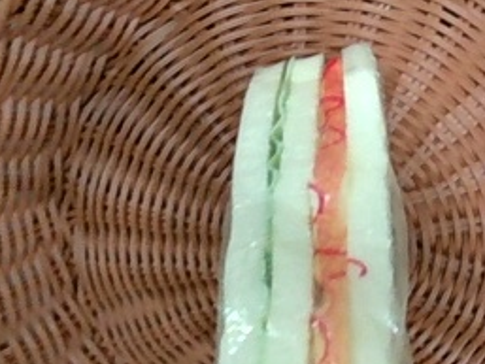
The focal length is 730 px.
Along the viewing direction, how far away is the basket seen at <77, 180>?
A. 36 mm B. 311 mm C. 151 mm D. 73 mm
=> B.
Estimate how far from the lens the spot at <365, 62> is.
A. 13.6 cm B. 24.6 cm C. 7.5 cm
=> B.
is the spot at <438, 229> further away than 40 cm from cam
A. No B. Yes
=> A.
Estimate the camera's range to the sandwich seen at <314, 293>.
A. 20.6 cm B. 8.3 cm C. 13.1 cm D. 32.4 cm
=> A.
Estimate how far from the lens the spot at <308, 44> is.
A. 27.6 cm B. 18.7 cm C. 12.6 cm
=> A.
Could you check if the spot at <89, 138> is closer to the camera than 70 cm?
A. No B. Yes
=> B.
